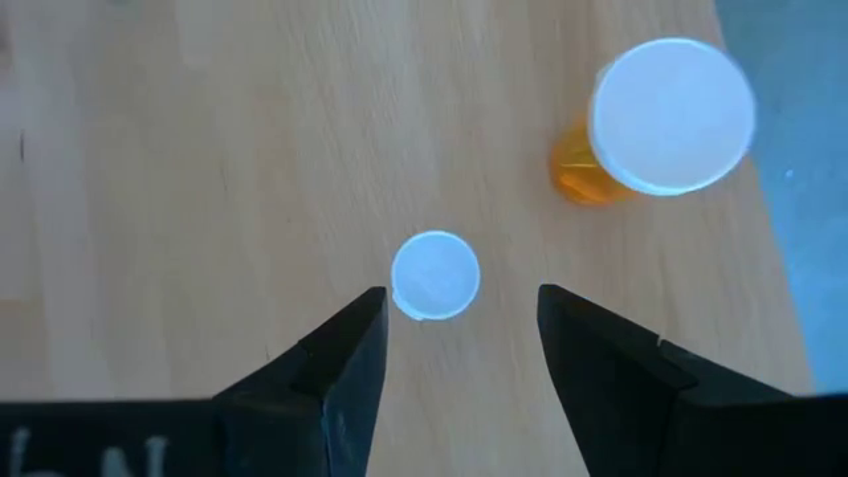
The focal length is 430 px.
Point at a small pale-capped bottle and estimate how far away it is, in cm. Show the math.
Location: (435, 276)
Edges: (391, 275), (480, 275)
Size in the image = 480 - 391 = 89 px
True size ≈ 2.5 cm
Depth = focal length * true size / size in the image = 430 * 2.5 / 89 = 12.1 cm
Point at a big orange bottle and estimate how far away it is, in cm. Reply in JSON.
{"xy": [669, 122], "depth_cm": 11.5}
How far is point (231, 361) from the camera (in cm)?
33.4
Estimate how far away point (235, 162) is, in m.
0.34
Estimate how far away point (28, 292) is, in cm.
34.5
